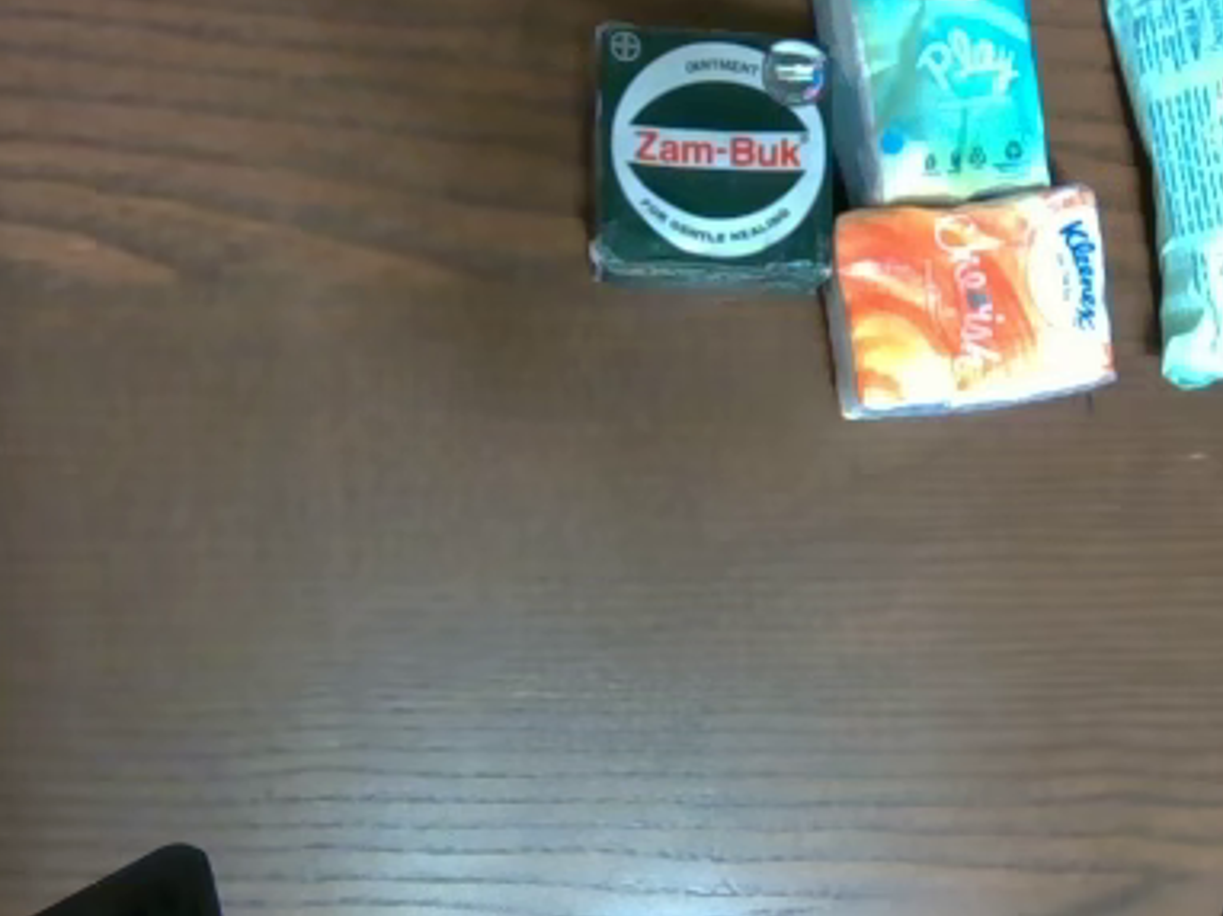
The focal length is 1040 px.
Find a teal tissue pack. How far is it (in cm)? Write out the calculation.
Location: (920, 20)
Endpoints: (832, 89), (1032, 61)
Size in pixels = √((1032 - 832)² + (89 - 61)²) = 202 px
Physical size ≈ 5.2 cm
Depth = focal length · physical size / size in pixels = 1040 · 5.2 / 202 = 26.8 cm
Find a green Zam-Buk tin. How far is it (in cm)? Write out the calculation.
Location: (715, 158)
Endpoints: (709, 287), (716, 35)
Size in pixels = √((716 - 709)² + (287 - 35)²) = 252 px
Physical size ≈ 6.5 cm
Depth = focal length · physical size / size in pixels = 1040 · 6.5 / 252 = 26.8 cm
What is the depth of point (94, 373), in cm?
27.4
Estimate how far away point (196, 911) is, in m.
0.09
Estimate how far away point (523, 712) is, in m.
0.29
